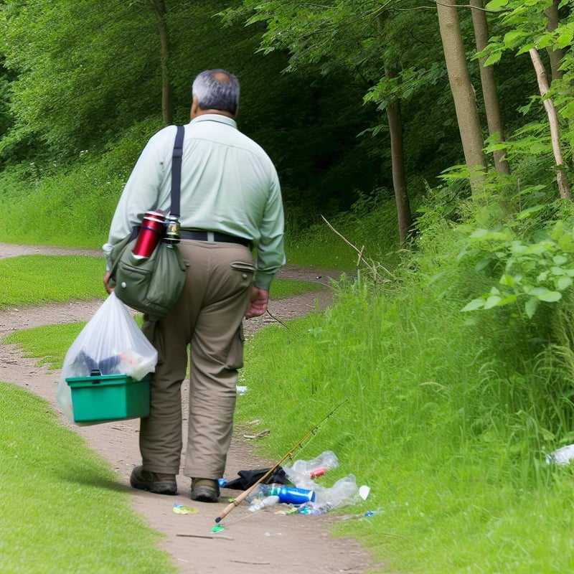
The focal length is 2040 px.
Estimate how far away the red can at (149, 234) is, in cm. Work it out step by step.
Endpoints: (157, 211), (140, 258)
Physical size ≈ 24.4 cm
Apparent size = √((157 - 140)² + (258 - 211)²) = 50 px
Depth = focal length · physical size / apparent size = 2040 · 24.4 / 50 = 995.5 cm
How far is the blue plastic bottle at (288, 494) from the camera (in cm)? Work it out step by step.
Endpoints: (268, 492), (315, 499)
Physical size ≈ 25.4 cm
Apparent size = √((315 - 268)² + (499 - 492)²) = 48 px
Depth = focal length · physical size / apparent size = 2040 · 25.4 / 48 = 1079.5 cm
